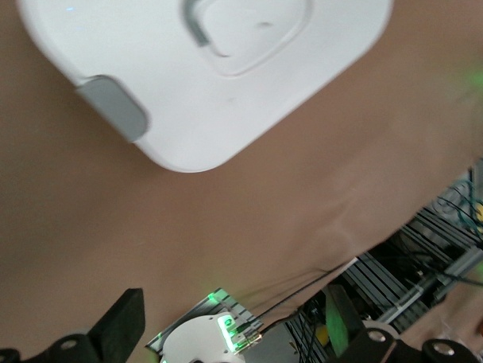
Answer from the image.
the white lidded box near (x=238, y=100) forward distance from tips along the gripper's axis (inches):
7
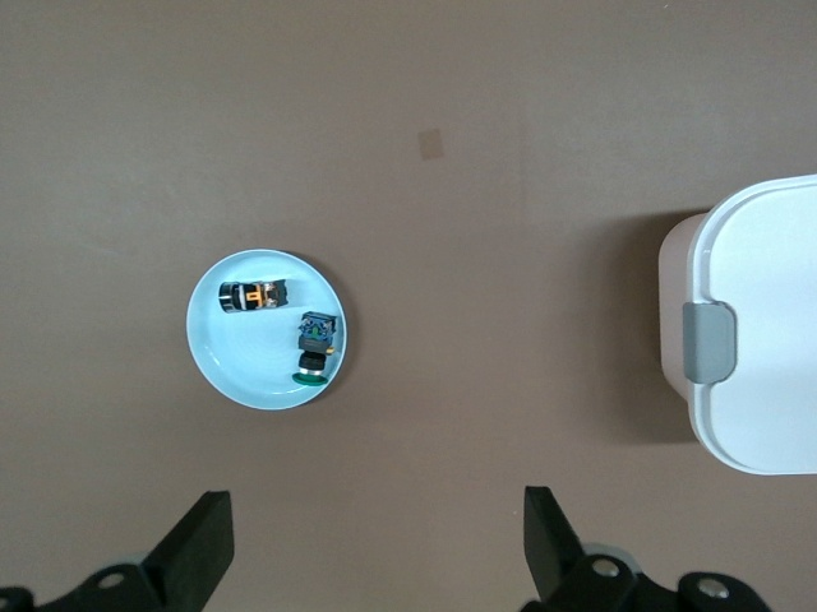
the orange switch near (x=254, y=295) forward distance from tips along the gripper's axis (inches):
15
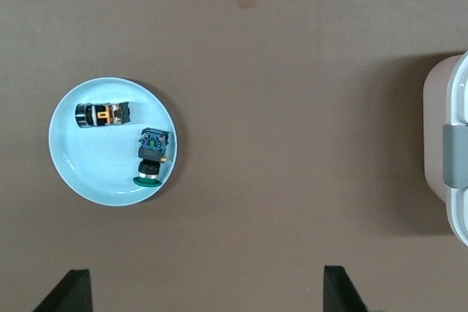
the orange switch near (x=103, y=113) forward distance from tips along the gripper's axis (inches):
15
